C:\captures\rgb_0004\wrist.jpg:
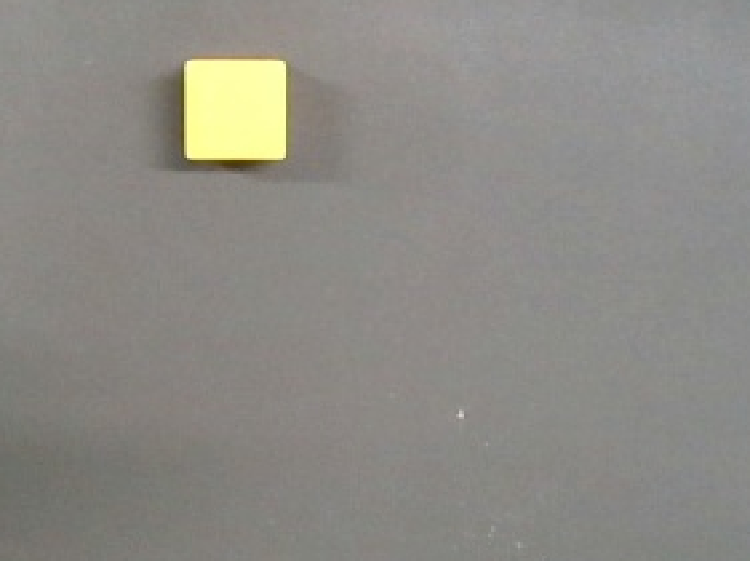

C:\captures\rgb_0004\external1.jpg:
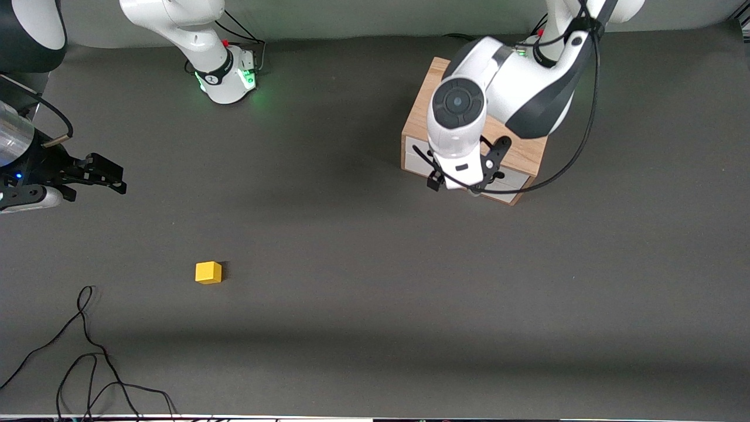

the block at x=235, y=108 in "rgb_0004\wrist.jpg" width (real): 5.4 cm.
